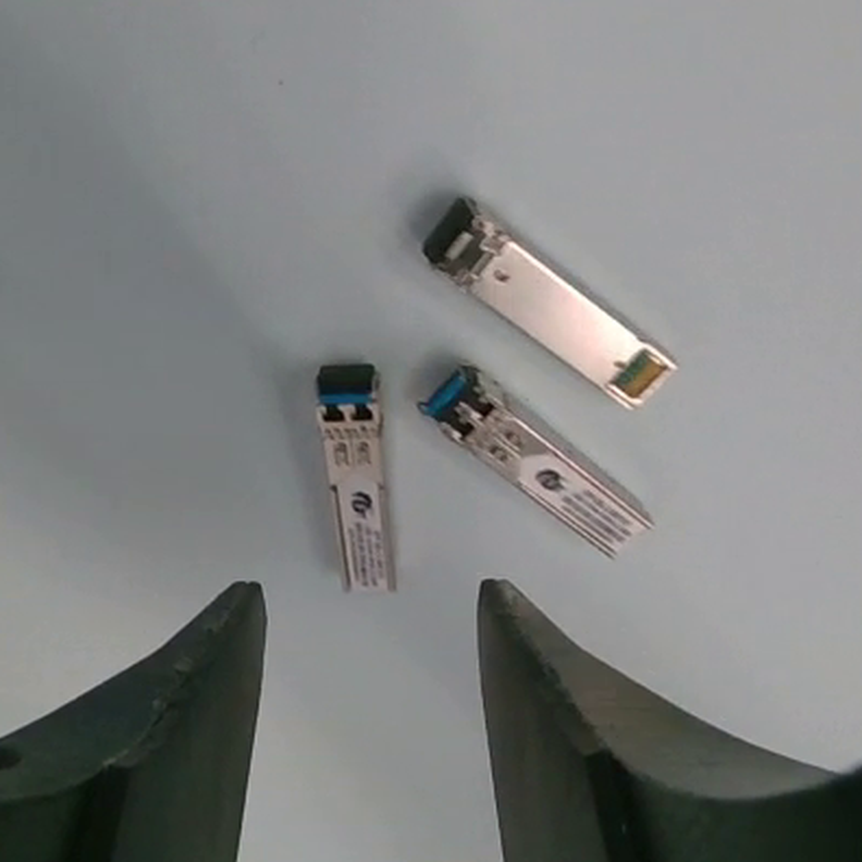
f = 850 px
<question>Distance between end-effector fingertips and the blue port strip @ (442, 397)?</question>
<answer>2 in</answer>
